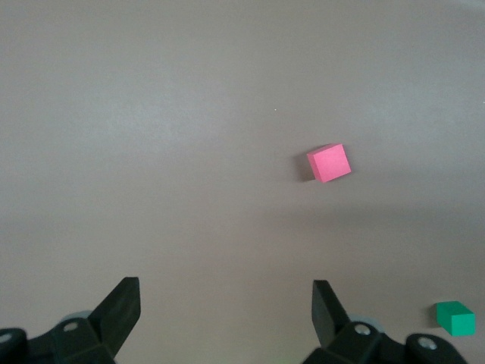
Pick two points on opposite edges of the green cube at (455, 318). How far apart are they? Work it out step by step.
Real span ≈ 7.2 cm
Edge pixels: (455, 301), (455, 335)
Span in pixels = 335 - 301 = 34 px
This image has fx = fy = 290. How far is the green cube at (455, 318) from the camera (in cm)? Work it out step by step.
Distance = focal length * real span / span in pixels = 290 * 7.2 / 34 = 61.4 cm
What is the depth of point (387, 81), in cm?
60.3
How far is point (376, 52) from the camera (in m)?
0.595
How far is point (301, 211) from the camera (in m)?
0.646
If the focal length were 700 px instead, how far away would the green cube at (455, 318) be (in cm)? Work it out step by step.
Distance = focal length * real span / span in pixels = 700 * 7.2 / 34 = 148.2 cm
